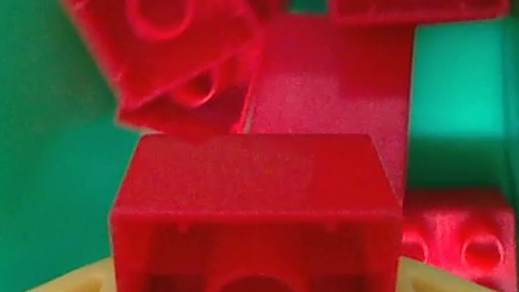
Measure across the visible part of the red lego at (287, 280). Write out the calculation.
Real size ≈ 3.1 cm
Endpoints: (117, 280), (393, 280)
Size in pixels = 393 − 117 = 276 px
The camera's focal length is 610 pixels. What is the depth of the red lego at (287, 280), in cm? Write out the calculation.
Distance = focal length × real size / size in pixels = 610 × 3.1 / 276 = 6.9 cm
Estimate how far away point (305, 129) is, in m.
0.121
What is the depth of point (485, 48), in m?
0.152
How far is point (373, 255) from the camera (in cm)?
6.8
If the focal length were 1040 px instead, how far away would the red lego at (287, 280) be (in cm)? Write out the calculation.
Distance = focal length × real size / size in pixels = 1040 × 3.1 / 276 = 11.7 cm
